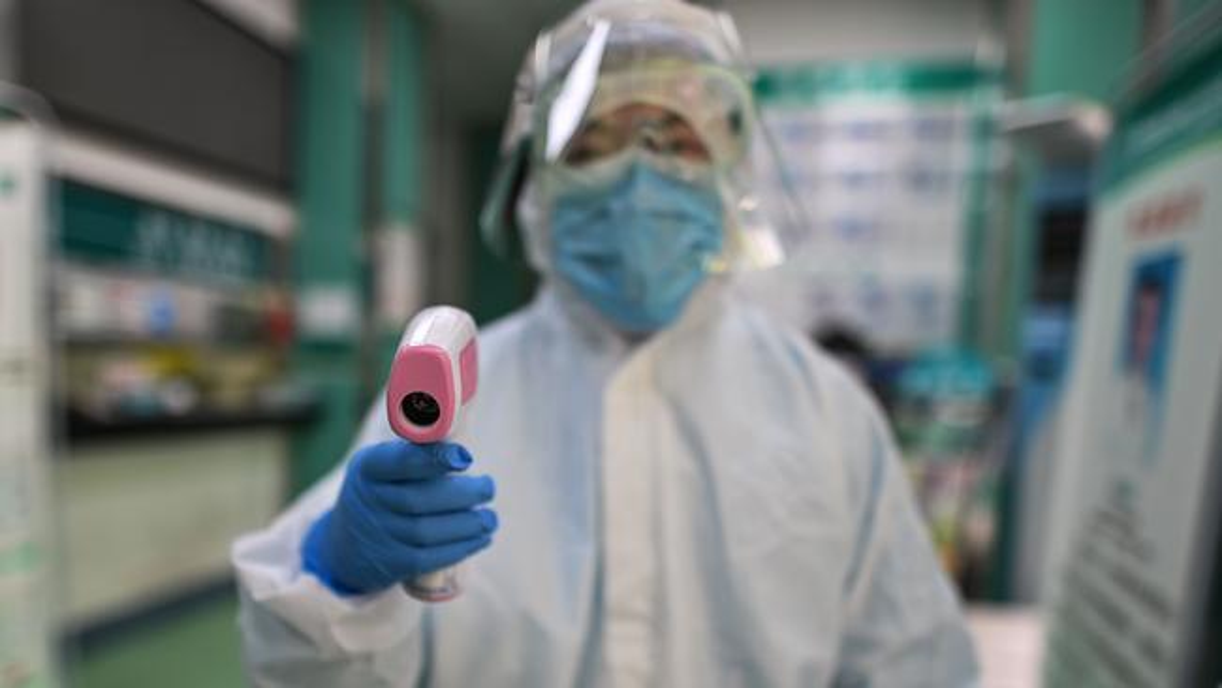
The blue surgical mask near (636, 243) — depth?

59.4 cm.

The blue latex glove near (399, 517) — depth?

42.8 cm.

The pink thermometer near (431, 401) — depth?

36.4 cm.

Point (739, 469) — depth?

62.0 cm.

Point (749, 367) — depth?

68.5 cm.

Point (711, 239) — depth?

61.7 cm.

